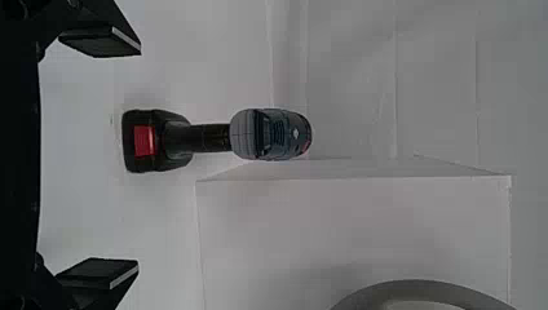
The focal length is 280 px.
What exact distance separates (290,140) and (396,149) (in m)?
0.75

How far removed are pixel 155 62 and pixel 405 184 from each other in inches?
13.43

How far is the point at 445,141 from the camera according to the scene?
2.840 ft

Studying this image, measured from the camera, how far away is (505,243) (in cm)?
33.3

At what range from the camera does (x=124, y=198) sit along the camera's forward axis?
0.885 feet

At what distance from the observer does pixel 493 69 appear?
2.720 ft

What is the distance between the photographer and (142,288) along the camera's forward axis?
0.29m

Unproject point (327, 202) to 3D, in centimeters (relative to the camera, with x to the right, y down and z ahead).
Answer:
(7.3, 6.1, 37.4)

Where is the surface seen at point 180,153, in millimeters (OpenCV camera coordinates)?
(-93, -4, 280)

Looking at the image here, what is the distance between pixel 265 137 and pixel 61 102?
6.24 inches

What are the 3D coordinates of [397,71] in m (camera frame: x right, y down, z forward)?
(0.395, -0.271, 0.883)

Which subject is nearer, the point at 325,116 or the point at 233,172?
the point at 233,172

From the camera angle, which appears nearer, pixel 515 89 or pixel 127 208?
pixel 127 208

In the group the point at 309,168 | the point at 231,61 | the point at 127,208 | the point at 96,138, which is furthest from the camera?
the point at 231,61

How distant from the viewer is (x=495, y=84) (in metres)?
0.83

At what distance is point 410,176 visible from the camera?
361mm

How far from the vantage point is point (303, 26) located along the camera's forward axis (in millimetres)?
929

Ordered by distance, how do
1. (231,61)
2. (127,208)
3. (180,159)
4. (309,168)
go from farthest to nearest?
(231,61) > (309,168) > (180,159) > (127,208)

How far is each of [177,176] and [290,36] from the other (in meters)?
0.74

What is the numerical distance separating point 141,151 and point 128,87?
2.75 inches

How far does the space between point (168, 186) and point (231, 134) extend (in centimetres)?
15.8

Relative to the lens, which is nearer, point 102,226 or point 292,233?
point 102,226

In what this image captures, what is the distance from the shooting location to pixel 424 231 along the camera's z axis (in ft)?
1.15
